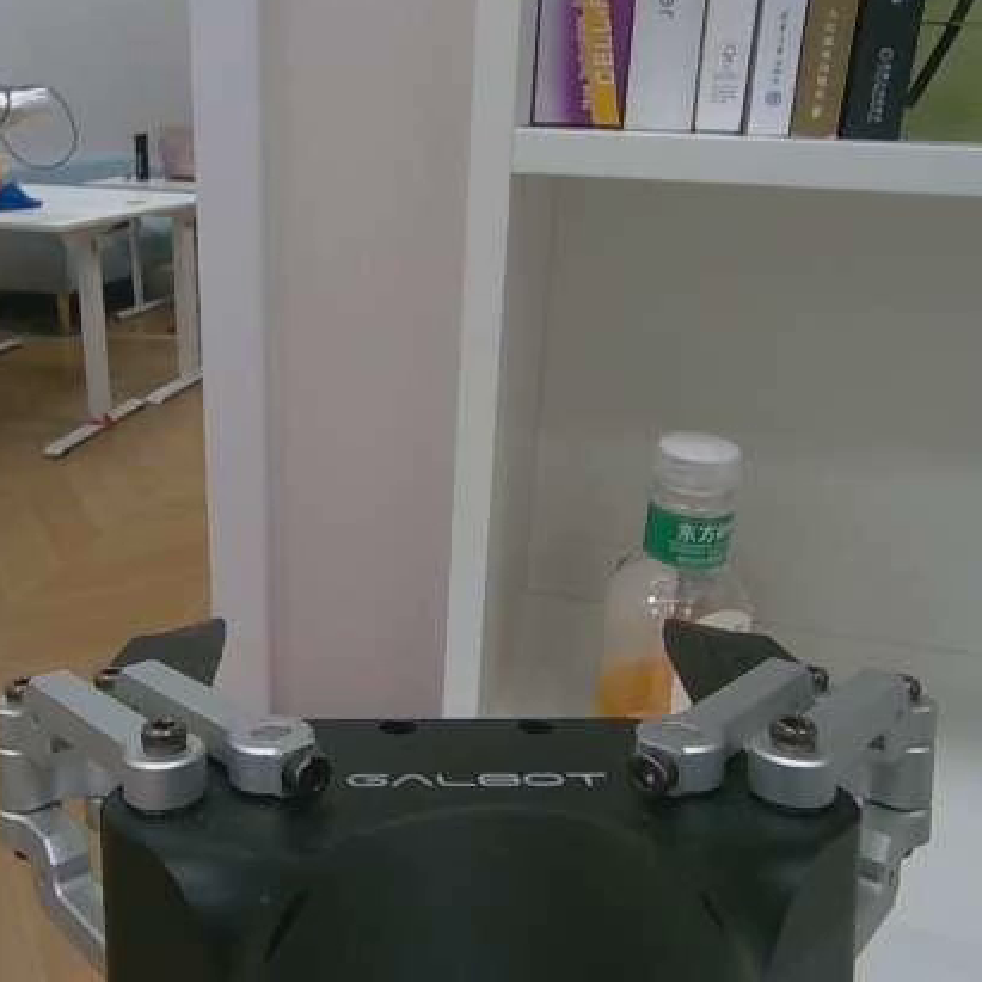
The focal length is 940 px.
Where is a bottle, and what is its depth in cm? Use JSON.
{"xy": [684, 577], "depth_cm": 45.0}
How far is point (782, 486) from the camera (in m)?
0.650
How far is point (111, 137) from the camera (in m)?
4.580
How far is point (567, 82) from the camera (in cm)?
43.5
